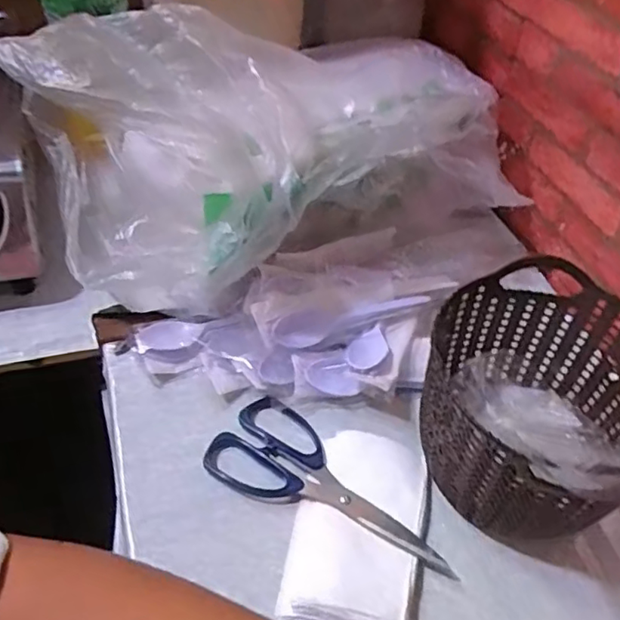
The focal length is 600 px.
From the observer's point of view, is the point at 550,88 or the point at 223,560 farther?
the point at 550,88

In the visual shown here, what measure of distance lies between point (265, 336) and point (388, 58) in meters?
0.27

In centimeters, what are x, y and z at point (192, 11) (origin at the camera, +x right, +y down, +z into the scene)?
(-8.0, -20.2, 41.5)

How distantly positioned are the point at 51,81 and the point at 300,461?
29.4 centimetres

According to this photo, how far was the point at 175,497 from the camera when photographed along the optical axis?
16.47 inches

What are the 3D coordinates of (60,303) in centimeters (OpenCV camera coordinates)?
(-20.6, -0.5, 50.7)

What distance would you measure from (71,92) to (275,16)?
250 millimetres

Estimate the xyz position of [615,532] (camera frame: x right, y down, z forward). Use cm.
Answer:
(21.7, 15.8, 42.1)

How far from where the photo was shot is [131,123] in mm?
385

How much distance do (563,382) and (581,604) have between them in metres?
0.16

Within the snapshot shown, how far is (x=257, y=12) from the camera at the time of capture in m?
0.53

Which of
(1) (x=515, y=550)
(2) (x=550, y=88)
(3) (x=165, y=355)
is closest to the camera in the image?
(1) (x=515, y=550)

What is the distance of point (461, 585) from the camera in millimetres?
389

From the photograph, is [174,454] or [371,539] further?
[174,454]

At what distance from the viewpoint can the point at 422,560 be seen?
1.291ft

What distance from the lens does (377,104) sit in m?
0.52

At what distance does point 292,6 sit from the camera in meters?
0.55

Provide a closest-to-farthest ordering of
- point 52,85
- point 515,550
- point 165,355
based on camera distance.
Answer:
point 52,85
point 515,550
point 165,355

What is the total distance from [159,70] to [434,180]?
252mm

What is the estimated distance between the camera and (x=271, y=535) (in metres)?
0.41

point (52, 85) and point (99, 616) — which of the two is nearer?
point (99, 616)

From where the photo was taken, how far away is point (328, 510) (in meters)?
0.41

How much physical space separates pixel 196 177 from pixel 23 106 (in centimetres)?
18.1
